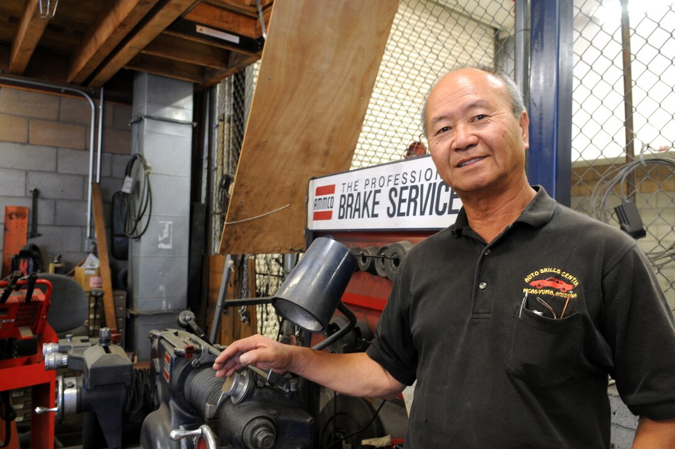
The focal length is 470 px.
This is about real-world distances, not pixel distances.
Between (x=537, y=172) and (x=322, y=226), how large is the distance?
108cm

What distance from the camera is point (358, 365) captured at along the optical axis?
4.10 feet

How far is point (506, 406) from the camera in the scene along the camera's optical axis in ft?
2.87

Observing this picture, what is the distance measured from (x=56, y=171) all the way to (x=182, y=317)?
11.5ft

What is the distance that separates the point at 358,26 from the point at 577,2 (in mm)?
4138

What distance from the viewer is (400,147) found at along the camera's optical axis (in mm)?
5742

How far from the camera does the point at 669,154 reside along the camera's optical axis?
102 inches

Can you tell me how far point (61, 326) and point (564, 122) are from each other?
125 inches

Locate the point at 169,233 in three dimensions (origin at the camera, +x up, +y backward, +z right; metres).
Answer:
(-0.08, -4.43, -1.58)

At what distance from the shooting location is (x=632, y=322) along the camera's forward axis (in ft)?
2.64

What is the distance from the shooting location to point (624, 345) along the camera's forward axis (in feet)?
2.67

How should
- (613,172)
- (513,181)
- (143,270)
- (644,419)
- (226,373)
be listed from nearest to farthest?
(644,419) < (513,181) < (226,373) < (613,172) < (143,270)

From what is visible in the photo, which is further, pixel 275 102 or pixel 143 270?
pixel 143 270

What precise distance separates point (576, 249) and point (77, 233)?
485cm

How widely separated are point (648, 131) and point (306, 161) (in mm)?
4110

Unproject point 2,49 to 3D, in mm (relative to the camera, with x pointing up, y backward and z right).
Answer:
(1656, -4457, -3173)

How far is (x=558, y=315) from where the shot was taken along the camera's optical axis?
85 cm

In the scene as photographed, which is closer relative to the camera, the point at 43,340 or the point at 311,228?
the point at 311,228

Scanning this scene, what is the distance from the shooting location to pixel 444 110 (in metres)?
1.07

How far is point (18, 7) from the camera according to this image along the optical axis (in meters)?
3.73

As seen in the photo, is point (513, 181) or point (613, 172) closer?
point (513, 181)

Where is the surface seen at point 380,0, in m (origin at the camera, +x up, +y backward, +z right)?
(0.99, -2.08, 0.19)

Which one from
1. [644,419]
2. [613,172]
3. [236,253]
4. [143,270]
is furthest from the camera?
[143,270]
